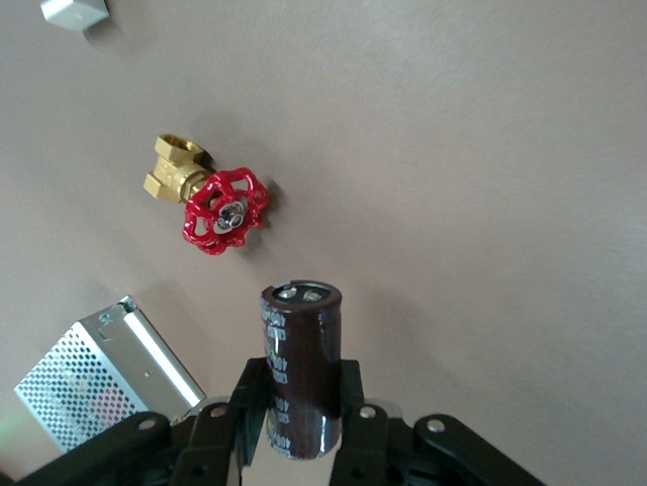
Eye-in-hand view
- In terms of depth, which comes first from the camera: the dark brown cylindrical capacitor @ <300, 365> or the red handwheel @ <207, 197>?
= dark brown cylindrical capacitor
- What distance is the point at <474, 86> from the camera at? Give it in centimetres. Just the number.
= 18.5
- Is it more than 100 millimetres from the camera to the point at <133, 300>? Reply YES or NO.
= YES.
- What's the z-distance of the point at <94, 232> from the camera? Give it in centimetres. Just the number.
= 28.6
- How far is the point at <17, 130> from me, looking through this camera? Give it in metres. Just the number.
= 0.285
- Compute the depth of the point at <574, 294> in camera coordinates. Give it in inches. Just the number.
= 7.6
